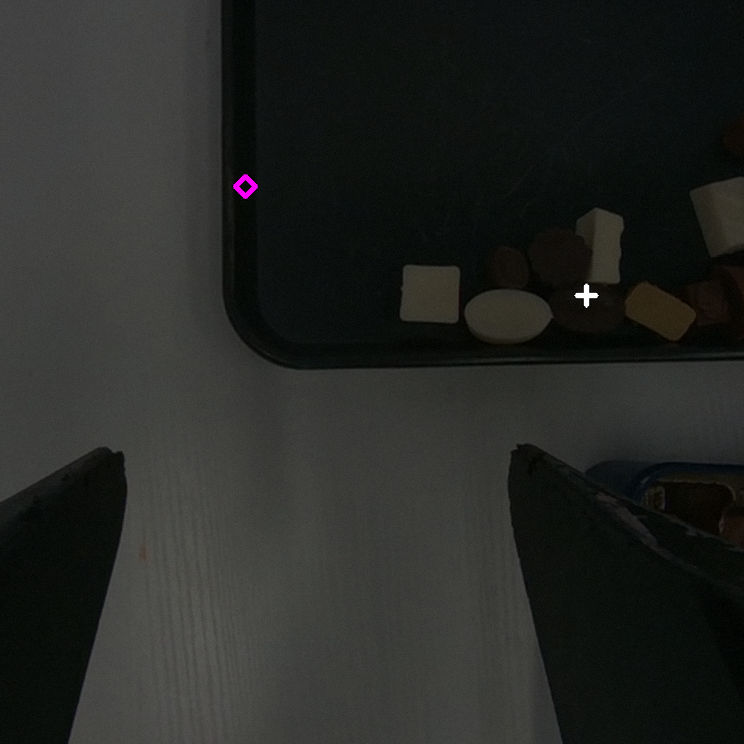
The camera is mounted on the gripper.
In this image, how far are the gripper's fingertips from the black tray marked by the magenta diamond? approximately 8.5 in
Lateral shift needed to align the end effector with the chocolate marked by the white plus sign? 5.0 in right
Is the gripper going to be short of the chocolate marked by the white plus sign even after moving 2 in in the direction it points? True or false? true
